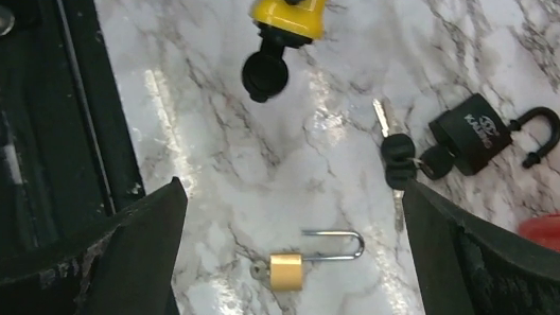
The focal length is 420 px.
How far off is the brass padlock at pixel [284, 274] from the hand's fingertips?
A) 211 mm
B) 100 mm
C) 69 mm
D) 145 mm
A
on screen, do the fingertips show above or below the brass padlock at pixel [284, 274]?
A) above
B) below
A
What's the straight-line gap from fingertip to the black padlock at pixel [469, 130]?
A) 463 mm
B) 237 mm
B
